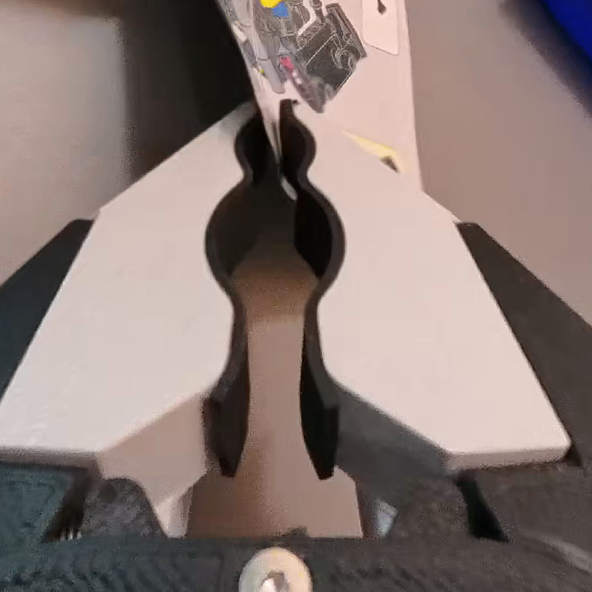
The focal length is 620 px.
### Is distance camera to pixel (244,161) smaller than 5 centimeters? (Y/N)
N

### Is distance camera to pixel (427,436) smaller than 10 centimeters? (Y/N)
Y

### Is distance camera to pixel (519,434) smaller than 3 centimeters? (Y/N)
N

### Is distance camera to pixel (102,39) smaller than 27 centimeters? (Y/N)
Y

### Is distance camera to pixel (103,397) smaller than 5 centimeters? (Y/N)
N

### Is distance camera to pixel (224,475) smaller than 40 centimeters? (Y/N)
Y

